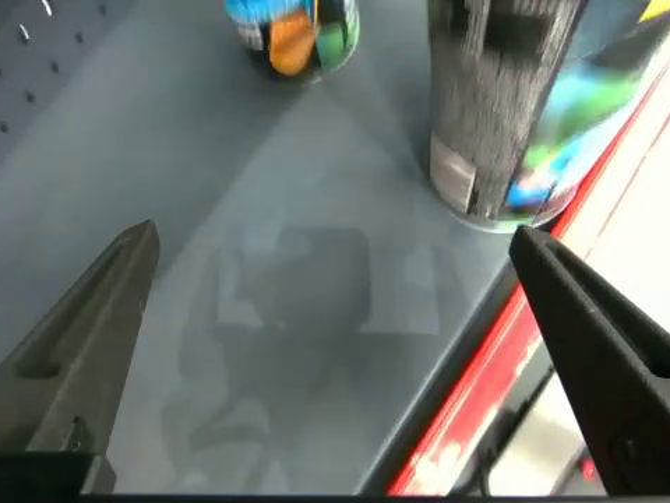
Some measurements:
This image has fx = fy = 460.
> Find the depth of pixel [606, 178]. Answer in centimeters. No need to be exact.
20 centimeters.
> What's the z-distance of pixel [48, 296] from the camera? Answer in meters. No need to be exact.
0.23 meters.
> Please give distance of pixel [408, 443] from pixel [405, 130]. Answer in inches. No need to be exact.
5 inches.
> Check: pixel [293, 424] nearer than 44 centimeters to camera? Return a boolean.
True
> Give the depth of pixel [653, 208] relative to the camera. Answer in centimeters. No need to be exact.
21 centimeters.
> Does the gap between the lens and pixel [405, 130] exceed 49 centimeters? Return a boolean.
False
